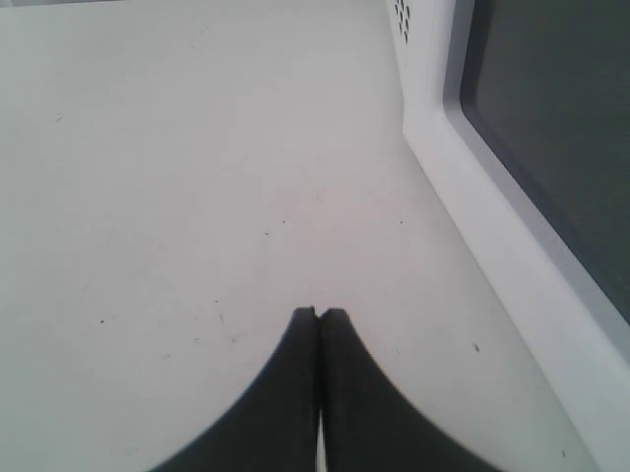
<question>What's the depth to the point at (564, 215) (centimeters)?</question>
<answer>Approx. 21.3 cm</answer>
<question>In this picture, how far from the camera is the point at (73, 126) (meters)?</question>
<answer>Approx. 0.444 m</answer>
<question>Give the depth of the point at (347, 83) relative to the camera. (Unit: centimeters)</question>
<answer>Approx. 47.6 cm</answer>
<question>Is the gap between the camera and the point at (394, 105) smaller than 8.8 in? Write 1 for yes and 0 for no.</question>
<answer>0</answer>
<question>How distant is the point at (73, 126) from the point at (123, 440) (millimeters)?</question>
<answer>Approx. 310 mm</answer>
